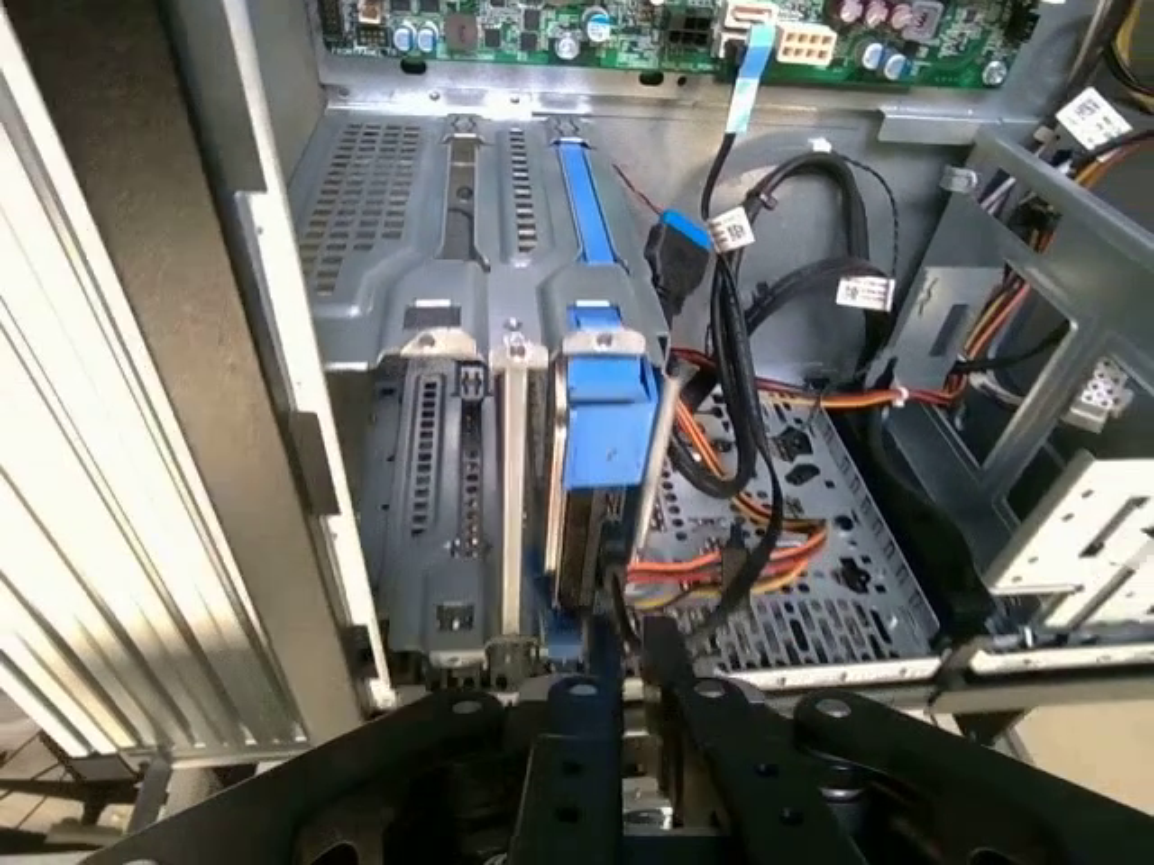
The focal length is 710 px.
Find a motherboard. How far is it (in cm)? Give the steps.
Location: (907, 44)
Edges: (325, 44), (1021, 44)
Size in pixels = 1021 − 325 = 696 px
Real size ≈ 24.4 cm
Depth = focal length × real size / size in pixels = 710 × 24.4 / 696 = 24.9 cm
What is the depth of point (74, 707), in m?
0.53
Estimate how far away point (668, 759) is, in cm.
11.4
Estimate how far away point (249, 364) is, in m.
0.13
